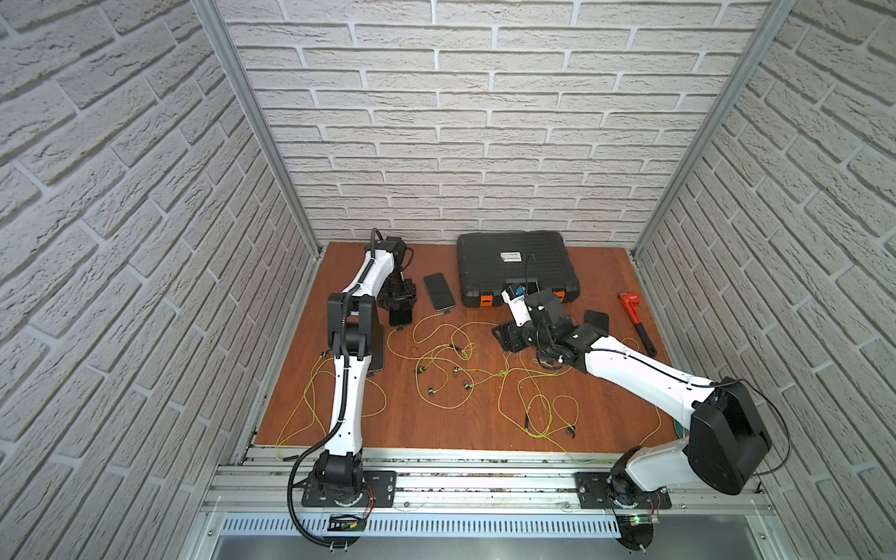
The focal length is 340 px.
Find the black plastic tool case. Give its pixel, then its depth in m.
(542, 260), 1.110 m
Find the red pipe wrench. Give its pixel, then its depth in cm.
(630, 300), 107.7 cm
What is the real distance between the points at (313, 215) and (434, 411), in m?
0.768
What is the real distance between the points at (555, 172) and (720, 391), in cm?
76.4
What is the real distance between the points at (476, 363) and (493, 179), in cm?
56.3
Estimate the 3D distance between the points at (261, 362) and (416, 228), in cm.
63.4
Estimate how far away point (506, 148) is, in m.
0.976
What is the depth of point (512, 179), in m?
1.060
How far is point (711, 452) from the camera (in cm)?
43.1
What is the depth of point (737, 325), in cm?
82.4
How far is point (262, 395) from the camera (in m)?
0.948
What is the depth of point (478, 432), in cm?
84.0
